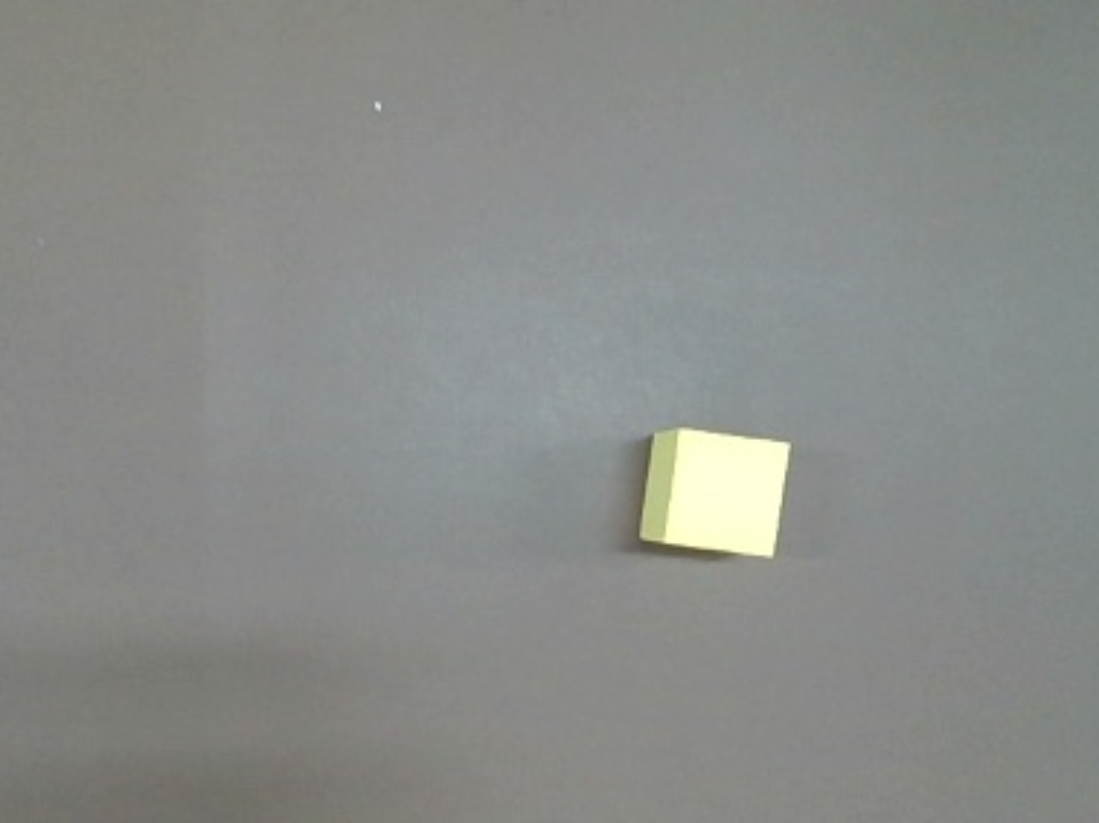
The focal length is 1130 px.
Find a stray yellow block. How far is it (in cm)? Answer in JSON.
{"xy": [719, 487], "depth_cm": 59.6}
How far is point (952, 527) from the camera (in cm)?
65.9
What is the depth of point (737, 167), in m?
0.64
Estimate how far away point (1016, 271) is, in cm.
64.9
